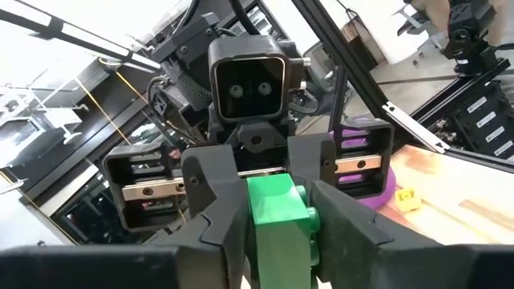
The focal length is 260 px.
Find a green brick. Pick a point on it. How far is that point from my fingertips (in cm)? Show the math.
Where the fingertips would meet: at (282, 192), depth ≈ 11.0 cm
Green brick: at (279, 209), depth ≈ 9.3 cm
Forward = object depth - fingertip depth = 9.3 - 11.0 = -1.7 cm
Right of the fingertips ≈ -0.3 cm
Down from the fingertips ≈ 0.3 cm
Total distance = sqrt(forward^2 + right^2 + down^2) = sqrt((-1.7)^2 + (-0.3)^2 + 0.3^2) = 1.8 cm
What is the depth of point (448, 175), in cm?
43.5
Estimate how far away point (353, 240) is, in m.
0.068
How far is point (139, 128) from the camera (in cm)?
458.5
